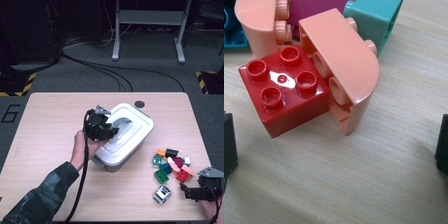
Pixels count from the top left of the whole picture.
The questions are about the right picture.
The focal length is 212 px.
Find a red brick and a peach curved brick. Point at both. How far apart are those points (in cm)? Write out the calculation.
Red brick: at (283, 91), depth ≈ 9.1 cm
Peach curved brick: at (344, 69), depth ≈ 8.1 cm
Gap across the image ≈ 2.6 cm
Depth gap = 9.1 - 8.1 = 1.0 cm
Straight-line distance = sqrt(gap across the image^2 + depth gap^2) = sqrt(2.6^2 + 1.0^2) = 2.8 cm
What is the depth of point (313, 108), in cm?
9.7
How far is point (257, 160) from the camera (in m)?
0.10
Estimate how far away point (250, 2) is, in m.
0.10
